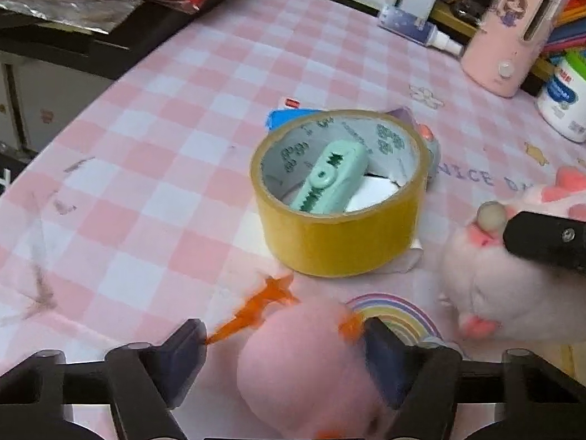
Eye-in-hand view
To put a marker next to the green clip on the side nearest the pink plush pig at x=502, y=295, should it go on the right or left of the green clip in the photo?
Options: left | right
right
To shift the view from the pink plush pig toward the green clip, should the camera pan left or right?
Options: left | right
left
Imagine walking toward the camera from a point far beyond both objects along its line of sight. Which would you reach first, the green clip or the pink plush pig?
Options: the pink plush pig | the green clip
the green clip
